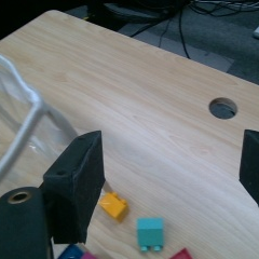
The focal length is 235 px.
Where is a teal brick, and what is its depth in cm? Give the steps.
Location: (149, 232)
Endpoints: (137, 235), (163, 235)
Apparent size = 163 - 137 = 26 px
Physical size ~ 3.1 cm
Depth = focal length * physical size / apparent size = 235 * 3.1 / 26 = 28.0 cm
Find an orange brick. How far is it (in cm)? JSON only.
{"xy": [113, 206], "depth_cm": 29.4}
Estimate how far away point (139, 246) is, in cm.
28.2
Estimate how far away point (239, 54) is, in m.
1.465
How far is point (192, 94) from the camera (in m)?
0.435
